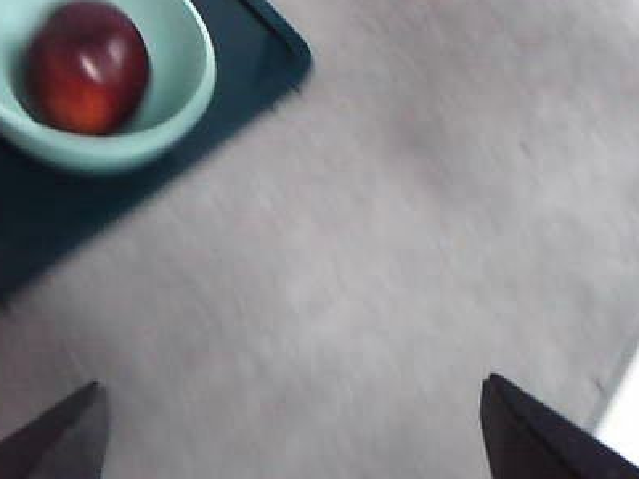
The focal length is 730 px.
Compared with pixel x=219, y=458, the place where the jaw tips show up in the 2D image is higher.
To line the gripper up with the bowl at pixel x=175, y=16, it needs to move 66 mm to the left.
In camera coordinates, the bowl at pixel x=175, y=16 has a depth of 386 mm.
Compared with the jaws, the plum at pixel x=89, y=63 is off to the left.
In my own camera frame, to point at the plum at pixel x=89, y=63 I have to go up.
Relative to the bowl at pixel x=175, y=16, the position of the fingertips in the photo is lower.
